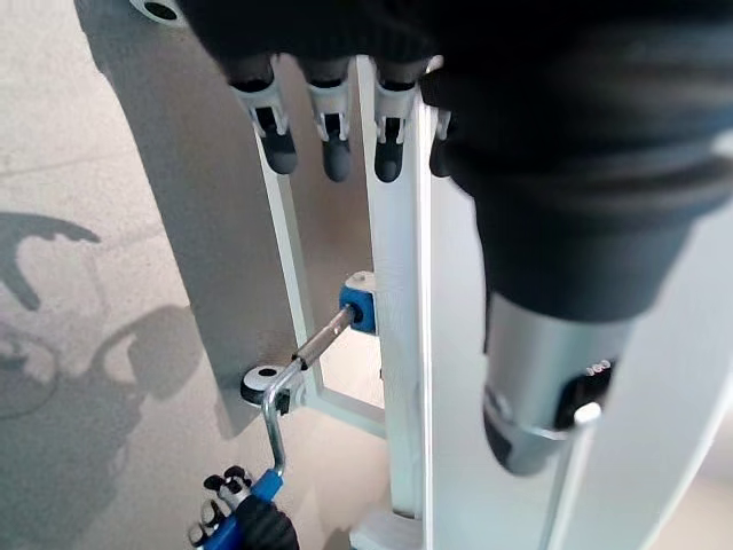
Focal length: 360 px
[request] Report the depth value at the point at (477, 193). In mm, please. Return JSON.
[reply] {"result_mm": 65}
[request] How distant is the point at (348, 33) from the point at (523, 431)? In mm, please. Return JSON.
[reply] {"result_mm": 89}
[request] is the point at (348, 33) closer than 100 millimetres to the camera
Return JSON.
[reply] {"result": true}
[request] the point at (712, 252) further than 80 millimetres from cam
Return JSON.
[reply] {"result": true}
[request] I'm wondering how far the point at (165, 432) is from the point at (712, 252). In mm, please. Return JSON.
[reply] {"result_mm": 731}
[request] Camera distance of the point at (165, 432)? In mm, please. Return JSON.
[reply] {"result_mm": 615}
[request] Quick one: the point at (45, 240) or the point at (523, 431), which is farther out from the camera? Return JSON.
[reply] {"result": "point at (45, 240)"}
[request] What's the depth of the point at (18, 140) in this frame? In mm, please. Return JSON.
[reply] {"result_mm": 414}
